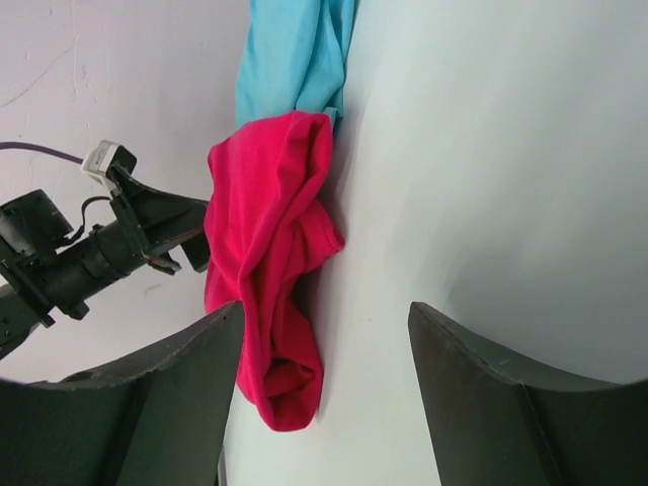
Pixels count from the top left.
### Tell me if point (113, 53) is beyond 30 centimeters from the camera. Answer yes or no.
Yes.

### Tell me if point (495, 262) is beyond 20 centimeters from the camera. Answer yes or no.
No.

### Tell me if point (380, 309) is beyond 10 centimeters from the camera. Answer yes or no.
Yes.

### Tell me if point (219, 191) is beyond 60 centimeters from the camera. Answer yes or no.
No.

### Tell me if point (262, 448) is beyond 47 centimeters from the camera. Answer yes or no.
No.

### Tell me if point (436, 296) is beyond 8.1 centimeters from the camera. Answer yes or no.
Yes.

